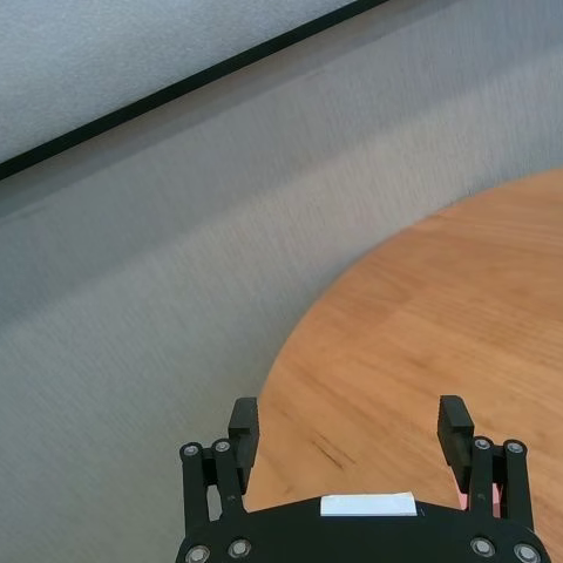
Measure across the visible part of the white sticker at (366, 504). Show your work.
True size ~ 2.2 cm
Edge pixels: (320, 506), (415, 503)
Size in pixels = sqrt((415 - 320)**2 + (506 - 503)**2) = 95 px
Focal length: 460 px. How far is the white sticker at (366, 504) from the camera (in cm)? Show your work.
Distance from the camera = focal length * true size / size in pixels = 460 * 2.2 / 95 = 10.7 cm
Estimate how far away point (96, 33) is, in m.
0.372
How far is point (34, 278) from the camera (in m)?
0.440
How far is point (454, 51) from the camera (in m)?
0.504
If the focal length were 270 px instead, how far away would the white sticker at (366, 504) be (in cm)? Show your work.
Distance from the camera = focal length * true size / size in pixels = 270 * 2.2 / 95 = 6.3 cm
